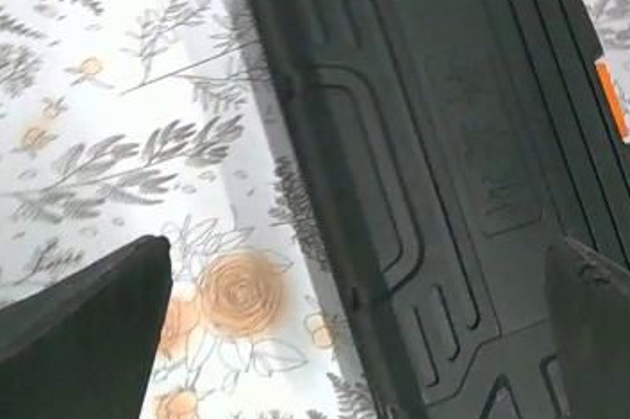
* **fingertip-to-case seen at (432, 50) lateral offset (cm):** right 2.9
* **tool tip to the case seen at (432, 50) along axis (cm):** 14.2
